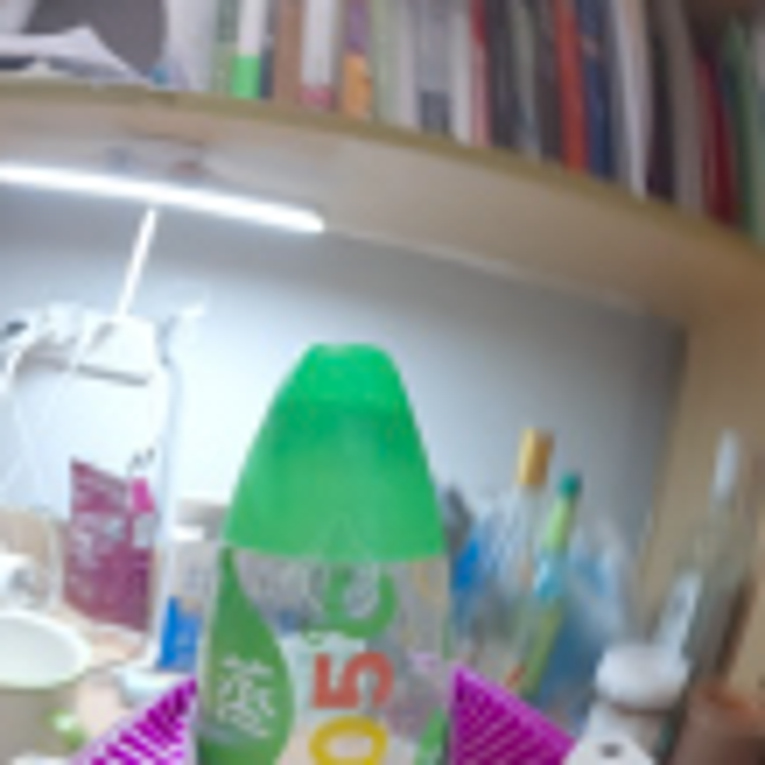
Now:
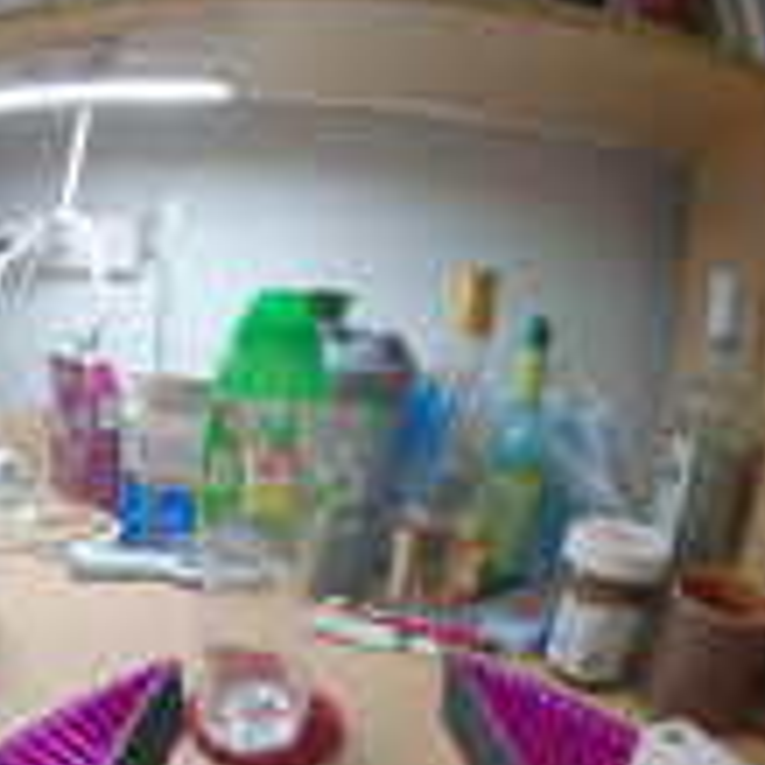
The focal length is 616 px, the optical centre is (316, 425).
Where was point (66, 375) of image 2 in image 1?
[94, 484]
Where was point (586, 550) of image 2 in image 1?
[617, 680]
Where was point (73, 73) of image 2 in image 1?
[161, 172]
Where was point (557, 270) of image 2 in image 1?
[553, 415]
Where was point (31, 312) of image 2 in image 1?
[29, 402]
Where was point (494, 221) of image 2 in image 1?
[501, 366]
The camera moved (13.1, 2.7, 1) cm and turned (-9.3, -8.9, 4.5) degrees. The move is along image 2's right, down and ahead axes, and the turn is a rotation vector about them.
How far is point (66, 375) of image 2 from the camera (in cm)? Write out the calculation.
In image 1: (94, 484)
Lens distortion: too large to triangulate
Estimated depth ≈ 58.0 cm
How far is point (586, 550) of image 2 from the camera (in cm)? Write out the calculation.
In image 1: (617, 680)
Lens distortion: too large to triangulate
Estimated depth ≈ 37.7 cm
